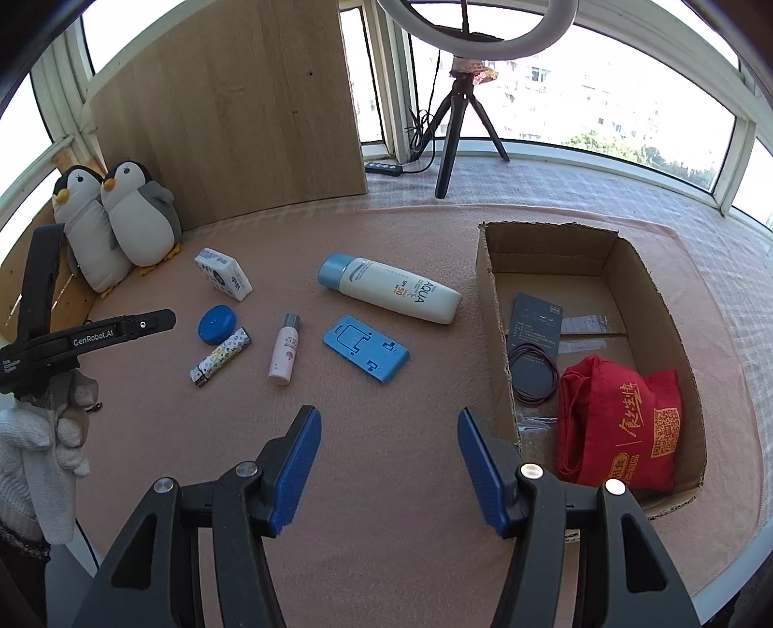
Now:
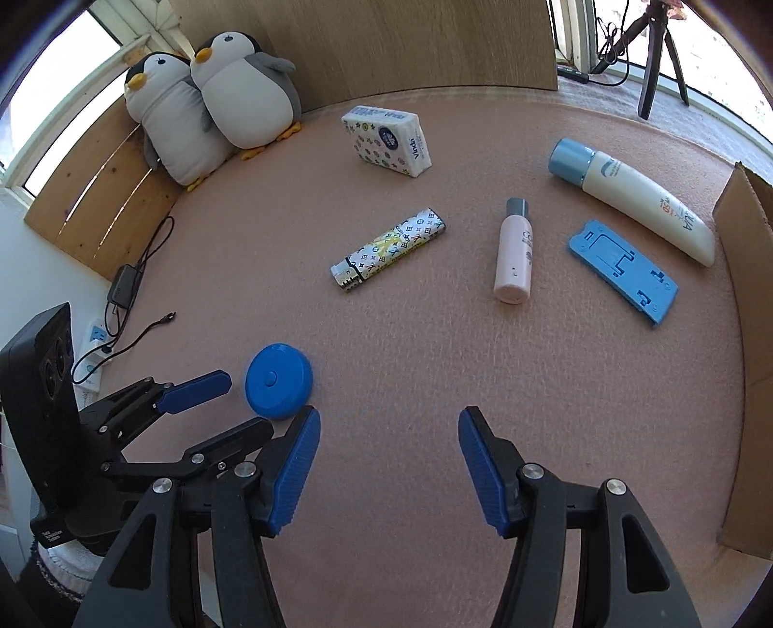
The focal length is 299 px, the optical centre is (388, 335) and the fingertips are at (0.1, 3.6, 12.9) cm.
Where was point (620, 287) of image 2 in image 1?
[354, 362]
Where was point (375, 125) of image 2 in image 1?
[211, 269]
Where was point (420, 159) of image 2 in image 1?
[242, 288]
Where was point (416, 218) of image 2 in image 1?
[233, 335]
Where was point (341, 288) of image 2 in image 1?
[195, 385]
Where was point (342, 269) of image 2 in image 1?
[195, 373]
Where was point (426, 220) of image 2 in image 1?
[239, 336]
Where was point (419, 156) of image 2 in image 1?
[241, 286]
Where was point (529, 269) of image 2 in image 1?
[289, 362]
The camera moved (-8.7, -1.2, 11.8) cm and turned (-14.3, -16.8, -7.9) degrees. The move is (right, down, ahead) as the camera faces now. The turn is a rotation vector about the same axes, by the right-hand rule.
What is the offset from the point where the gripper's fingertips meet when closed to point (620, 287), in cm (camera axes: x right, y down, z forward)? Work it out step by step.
In image 1: (354, 362)
Lens distortion: too large to triangulate
Estimated depth ~ 13.3 cm
Right of the camera ~ 13.4 cm
Down from the camera ~ -2.8 cm
Offset = (right, down, depth) - fingertips = (13.4, -2.8, 13.3) - (0.1, 3.6, 12.9) = (13.3, -6.4, 0.4) cm
Would the fingertips close on that exact spot? no
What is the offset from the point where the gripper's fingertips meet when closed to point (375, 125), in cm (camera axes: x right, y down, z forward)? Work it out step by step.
In image 1: (211, 269)
Lens distortion: too large to triangulate
Estimated depth ~ 18.8 cm
Right of the camera ~ -1.0 cm
Down from the camera ~ -16.1 cm
Offset = (right, down, depth) - fingertips = (-1.0, -16.1, 18.8) - (0.1, 3.6, 12.9) = (-1.1, -19.7, 5.9) cm
Would the fingertips close on that exact spot? no
